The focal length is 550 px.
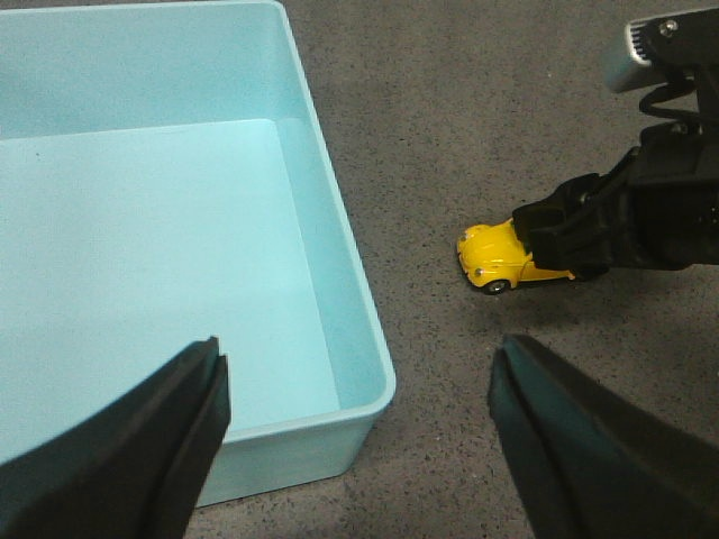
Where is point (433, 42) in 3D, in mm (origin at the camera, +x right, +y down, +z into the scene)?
(75, -209, 571)

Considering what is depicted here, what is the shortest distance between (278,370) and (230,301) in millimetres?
58

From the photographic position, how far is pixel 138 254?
0.370 meters

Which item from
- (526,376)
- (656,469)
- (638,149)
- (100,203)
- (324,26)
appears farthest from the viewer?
(324,26)

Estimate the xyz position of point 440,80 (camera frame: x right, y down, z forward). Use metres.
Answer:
(0.077, -0.158, 0.529)

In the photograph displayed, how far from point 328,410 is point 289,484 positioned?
4.6 centimetres

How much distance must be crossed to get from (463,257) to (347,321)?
0.436 feet

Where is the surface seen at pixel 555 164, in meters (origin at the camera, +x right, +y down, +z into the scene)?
(0.163, -0.067, 0.463)

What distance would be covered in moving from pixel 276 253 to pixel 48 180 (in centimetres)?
17.9

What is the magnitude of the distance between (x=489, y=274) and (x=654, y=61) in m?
0.159

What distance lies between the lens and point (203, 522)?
274mm

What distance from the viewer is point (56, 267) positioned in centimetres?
35.8

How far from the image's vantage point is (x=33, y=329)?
0.330 meters

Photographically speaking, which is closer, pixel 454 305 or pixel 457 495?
pixel 457 495

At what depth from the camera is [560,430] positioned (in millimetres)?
87

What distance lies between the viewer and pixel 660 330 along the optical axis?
0.366 m

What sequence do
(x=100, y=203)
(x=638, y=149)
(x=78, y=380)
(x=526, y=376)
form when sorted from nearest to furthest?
(x=526, y=376)
(x=638, y=149)
(x=78, y=380)
(x=100, y=203)

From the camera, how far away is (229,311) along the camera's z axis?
13.69 inches

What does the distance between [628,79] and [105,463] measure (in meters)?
0.265

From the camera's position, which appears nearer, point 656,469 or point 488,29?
point 656,469

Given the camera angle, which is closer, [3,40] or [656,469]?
[656,469]

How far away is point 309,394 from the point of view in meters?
0.318

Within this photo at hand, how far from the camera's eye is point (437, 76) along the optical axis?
1.748 feet
